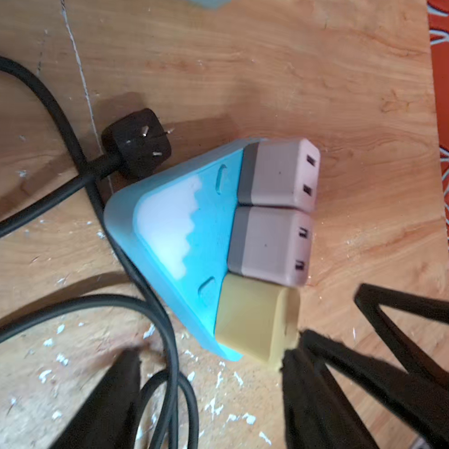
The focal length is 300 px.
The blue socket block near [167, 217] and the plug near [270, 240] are 63 millimeters apart.
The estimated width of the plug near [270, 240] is 49 millimeters.
